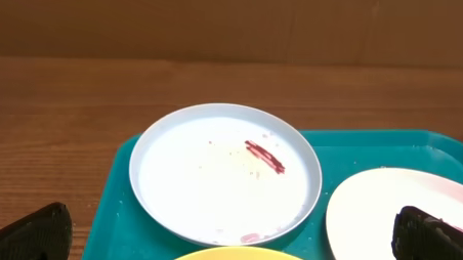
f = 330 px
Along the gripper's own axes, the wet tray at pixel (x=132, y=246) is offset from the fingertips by eight centimetres left, fifteen centimetres down and twelve centimetres forward.
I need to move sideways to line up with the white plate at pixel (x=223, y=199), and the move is one centimetre left.
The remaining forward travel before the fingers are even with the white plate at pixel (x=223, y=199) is seventeen centimetres.
